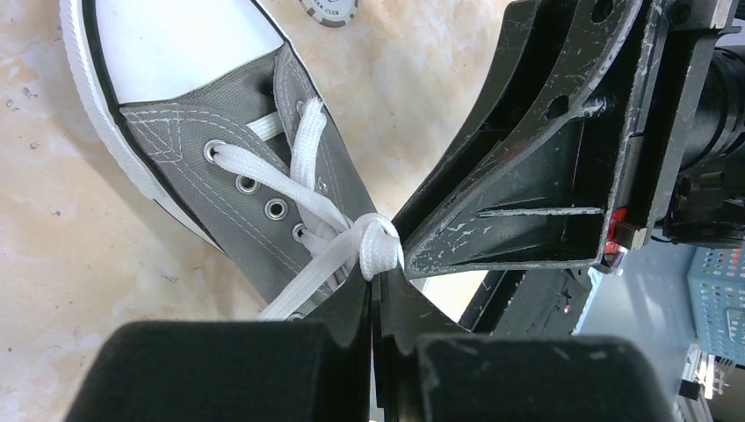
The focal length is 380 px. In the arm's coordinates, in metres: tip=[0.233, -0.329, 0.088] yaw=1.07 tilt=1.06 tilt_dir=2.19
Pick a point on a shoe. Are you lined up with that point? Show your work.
Shoe: pixel (208, 113)
Spot straight below the gripper: (296, 249)
Gap right in the picture ≈ -0.058 m
Gap up in the picture ≈ 0.054 m
Picture right, in the arm's axes = (cos(yaw), sin(yaw)) = (cos(1.07), sin(1.07)) = (0.480, 0.877)
Picture up, in the arm's axes = (-sin(yaw), cos(yaw)) = (-0.877, 0.480)
Move = gap right × picture right + gap up × picture up = -0.058 × (0.480, 0.877) + 0.054 × (-0.877, 0.480) = (-0.075, -0.025) m
Target = tip + move = (0.233, -0.329) + (-0.075, -0.025) = (0.158, -0.354) m
Length of the move = √((-0.075)² + (-0.025)²) = 0.079 m
Lined up (within 0.02 m)? 0.079 ≥ 0.02, so no
